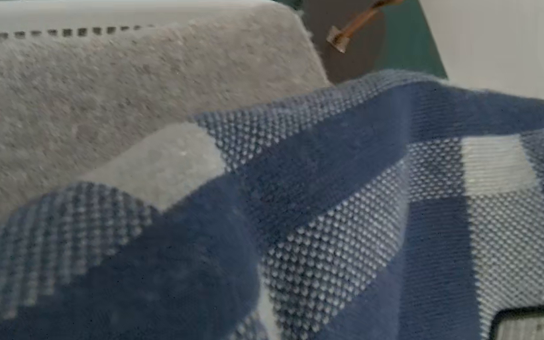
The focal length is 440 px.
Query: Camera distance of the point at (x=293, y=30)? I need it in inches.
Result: 12.9 in
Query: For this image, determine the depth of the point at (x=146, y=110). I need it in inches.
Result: 9.9 in
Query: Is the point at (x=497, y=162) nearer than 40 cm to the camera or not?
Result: Yep
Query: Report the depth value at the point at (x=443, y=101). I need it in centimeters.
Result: 17.8 cm
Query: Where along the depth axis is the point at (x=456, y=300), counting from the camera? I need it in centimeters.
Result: 15.8 cm
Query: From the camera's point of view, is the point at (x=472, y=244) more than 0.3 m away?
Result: Nope
